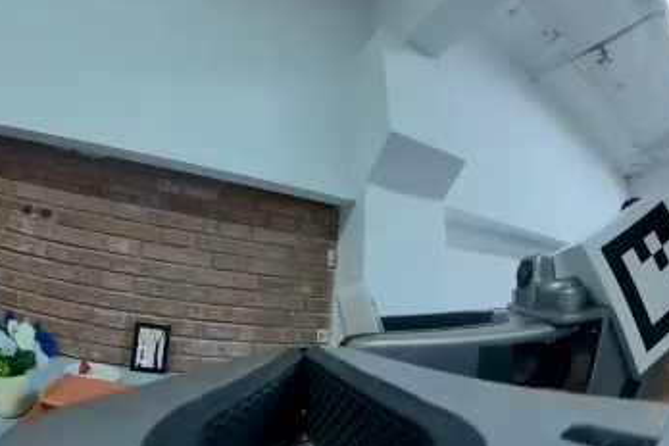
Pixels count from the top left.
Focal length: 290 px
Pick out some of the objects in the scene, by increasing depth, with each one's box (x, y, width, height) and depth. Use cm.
orange tray: [21, 373, 110, 48], 40.4 cm
black picture frame: [131, 323, 40, 52], 79.4 cm

